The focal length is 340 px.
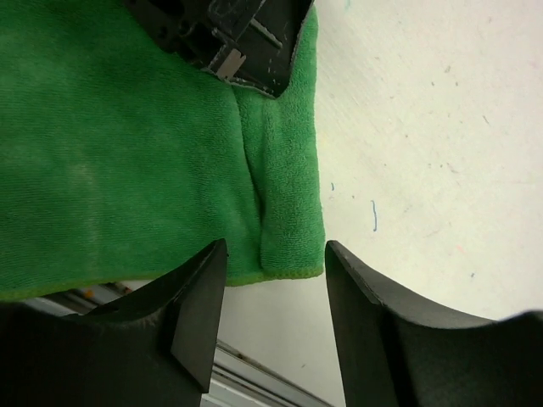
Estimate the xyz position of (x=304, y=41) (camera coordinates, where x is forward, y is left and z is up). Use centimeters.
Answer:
(17.9, -1.4, 9.0)

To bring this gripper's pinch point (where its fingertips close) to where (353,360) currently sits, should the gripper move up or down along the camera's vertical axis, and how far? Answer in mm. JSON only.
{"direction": "down", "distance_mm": 26}

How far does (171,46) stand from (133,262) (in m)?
0.111

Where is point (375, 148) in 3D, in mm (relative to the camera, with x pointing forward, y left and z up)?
(245, -71, 44)

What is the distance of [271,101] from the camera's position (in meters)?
0.180

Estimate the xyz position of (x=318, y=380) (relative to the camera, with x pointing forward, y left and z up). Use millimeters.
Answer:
(251, -30, -130)

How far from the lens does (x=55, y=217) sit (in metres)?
0.155

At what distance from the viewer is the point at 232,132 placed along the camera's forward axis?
175mm

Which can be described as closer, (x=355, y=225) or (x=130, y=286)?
(x=130, y=286)

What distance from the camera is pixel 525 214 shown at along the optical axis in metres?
0.332

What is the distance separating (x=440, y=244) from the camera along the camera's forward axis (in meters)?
0.287

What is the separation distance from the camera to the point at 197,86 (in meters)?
0.167

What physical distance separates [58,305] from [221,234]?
9.3 centimetres

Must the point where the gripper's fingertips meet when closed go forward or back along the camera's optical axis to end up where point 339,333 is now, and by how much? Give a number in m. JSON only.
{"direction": "back", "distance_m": 0.034}

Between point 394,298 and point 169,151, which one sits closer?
point 394,298

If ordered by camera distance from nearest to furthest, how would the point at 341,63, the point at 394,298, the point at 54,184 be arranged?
the point at 394,298 → the point at 54,184 → the point at 341,63

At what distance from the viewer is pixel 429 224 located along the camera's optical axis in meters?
0.278

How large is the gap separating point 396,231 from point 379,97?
0.337 ft

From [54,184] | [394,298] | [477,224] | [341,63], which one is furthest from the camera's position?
[477,224]

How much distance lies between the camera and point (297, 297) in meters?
0.234

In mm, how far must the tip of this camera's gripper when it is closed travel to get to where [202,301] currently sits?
53

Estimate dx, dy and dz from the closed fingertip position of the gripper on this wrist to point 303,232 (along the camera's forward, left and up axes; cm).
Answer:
(2.8, -1.5, 0.5)

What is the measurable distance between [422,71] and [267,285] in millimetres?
199

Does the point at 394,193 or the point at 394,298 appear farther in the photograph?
the point at 394,193

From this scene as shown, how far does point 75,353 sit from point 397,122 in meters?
0.252

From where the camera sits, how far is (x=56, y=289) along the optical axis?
0.521 ft

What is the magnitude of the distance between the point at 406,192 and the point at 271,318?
14.2cm
